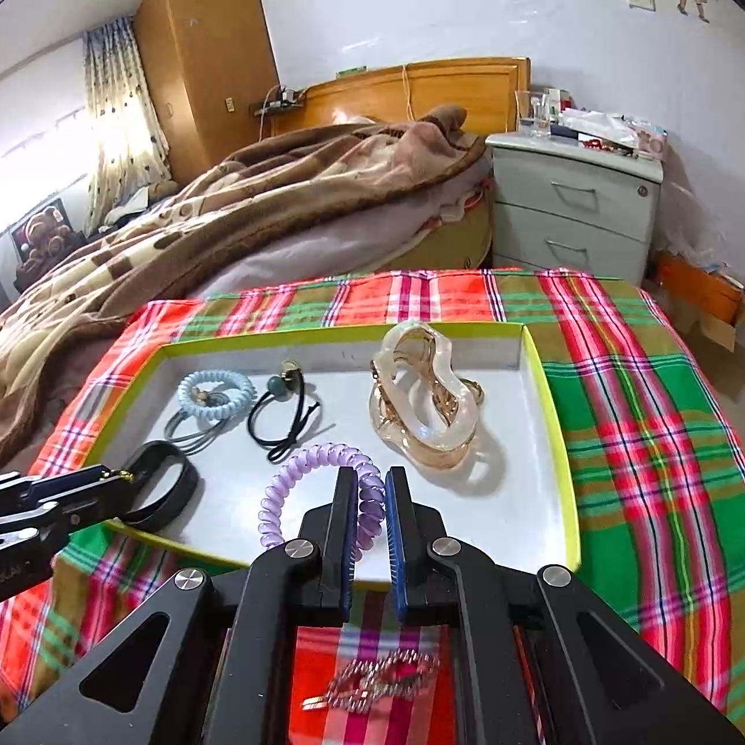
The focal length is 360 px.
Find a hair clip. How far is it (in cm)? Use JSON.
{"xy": [416, 346], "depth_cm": 21.1}
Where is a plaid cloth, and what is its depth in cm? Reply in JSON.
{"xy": [664, 503], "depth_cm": 13.3}
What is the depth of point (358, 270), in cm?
60.1
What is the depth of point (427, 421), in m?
0.20
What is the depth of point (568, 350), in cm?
22.4
